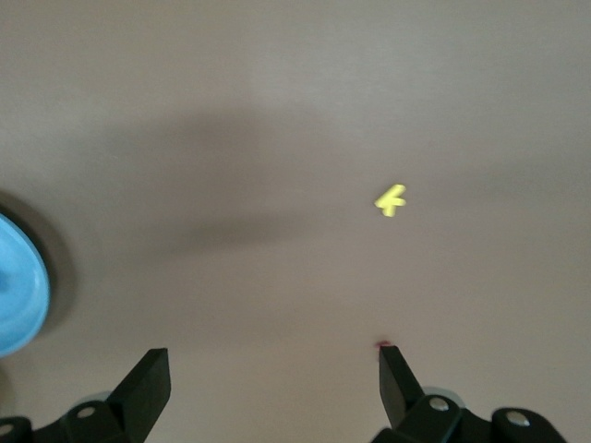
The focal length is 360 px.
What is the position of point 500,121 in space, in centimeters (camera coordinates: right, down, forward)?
(21.3, -10.6, 37.0)

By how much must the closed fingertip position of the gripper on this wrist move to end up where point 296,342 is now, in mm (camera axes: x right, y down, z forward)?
(10, 91, 283)

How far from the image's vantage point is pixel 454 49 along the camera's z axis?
348mm

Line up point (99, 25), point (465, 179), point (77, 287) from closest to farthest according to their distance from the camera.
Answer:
point (99, 25)
point (465, 179)
point (77, 287)

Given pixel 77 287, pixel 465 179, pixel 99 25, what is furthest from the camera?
pixel 77 287

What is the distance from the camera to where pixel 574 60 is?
0.35 metres

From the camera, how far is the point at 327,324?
1.442 ft

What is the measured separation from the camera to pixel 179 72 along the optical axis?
0.35 meters

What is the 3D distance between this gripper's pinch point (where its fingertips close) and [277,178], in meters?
0.24

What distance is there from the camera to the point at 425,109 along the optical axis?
0.36 m

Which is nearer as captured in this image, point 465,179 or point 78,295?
point 465,179

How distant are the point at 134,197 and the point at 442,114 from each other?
0.34 metres

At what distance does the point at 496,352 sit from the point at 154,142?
48.6 centimetres

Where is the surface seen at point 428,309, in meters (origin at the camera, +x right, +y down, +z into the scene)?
(0.161, 0.107, 0.437)

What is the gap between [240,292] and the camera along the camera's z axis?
0.42 metres

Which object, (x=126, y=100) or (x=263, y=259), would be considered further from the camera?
(x=263, y=259)

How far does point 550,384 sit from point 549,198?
26.5cm

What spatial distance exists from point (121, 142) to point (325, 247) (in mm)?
244

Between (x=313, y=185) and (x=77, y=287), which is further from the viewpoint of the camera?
(x=77, y=287)

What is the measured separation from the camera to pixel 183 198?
38.6 centimetres

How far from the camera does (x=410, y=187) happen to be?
390 millimetres

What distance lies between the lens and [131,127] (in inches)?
14.25

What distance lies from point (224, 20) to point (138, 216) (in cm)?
22.0

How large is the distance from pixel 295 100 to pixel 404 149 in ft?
0.41

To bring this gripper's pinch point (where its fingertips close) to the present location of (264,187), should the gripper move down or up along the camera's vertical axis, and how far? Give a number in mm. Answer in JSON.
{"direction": "up", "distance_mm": 98}

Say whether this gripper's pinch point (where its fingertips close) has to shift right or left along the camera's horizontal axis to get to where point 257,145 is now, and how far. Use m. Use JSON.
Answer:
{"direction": "left", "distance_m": 0.031}

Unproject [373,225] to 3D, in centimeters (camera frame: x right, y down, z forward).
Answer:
(8.5, 0.3, 40.2)
